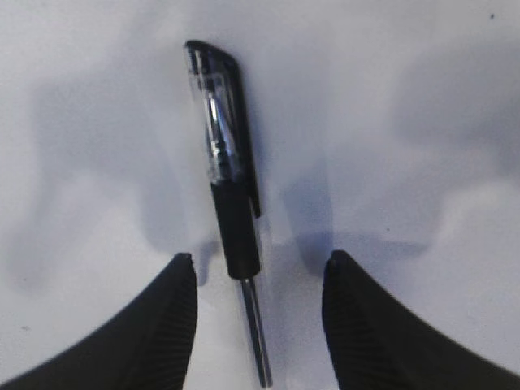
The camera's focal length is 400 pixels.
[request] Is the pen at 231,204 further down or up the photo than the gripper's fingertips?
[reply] The pen at 231,204 is further up in the photo.
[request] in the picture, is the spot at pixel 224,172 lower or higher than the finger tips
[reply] The spot at pixel 224,172 is higher in the picture.
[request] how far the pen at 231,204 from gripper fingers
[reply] The fingertips are 21 mm from the pen at 231,204.
